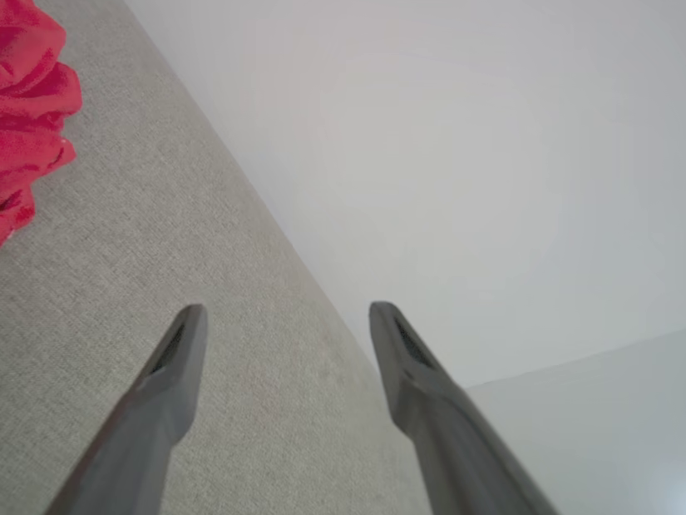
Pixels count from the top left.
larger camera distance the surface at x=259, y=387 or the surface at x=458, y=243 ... The surface at x=458, y=243.
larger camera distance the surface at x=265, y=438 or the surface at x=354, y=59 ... The surface at x=354, y=59.
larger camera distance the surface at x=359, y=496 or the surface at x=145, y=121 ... The surface at x=359, y=496.
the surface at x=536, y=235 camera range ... 26 inches.
